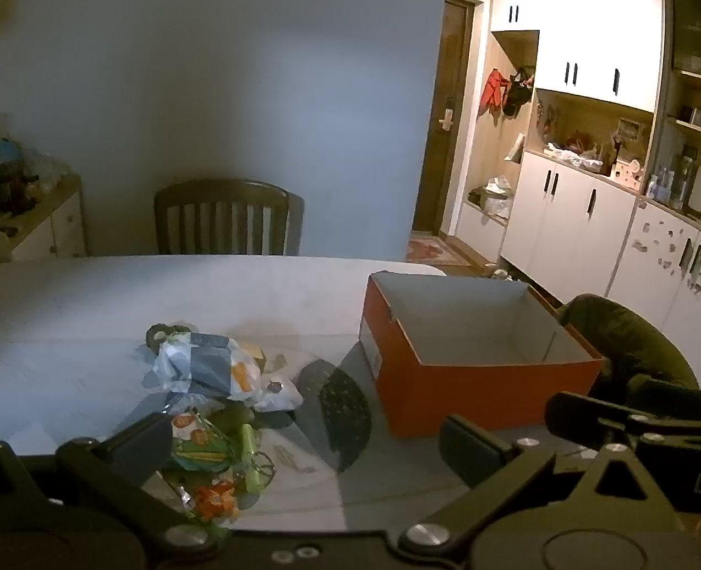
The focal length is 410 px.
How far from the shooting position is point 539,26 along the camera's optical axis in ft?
7.04

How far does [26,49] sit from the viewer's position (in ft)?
2.89

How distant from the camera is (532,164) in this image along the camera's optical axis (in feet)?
8.04

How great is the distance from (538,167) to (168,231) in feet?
7.35

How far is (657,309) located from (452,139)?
2172 millimetres

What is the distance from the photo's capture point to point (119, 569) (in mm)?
43

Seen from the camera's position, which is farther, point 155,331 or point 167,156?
point 167,156

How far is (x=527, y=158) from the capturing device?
2.50 m

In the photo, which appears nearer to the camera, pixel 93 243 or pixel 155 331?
pixel 155 331

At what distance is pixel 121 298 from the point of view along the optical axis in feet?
2.00

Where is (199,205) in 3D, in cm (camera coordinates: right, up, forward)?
(-49.7, 27.4, 128.5)

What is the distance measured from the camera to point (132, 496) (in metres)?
0.06

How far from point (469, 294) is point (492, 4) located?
313.3cm

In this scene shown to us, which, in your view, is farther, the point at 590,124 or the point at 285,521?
the point at 590,124

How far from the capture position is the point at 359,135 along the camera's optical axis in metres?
1.44

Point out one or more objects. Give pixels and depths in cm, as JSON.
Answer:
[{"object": "crinkly snack packets", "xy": [208, 370], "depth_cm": 41.1}, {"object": "orange box", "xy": [477, 381], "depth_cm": 41.2}, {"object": "desk", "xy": [98, 299], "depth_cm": 59.8}]

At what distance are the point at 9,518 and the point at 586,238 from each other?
248.0 cm

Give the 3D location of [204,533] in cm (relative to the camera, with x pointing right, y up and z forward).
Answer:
(-2.4, -4.1, 5.6)
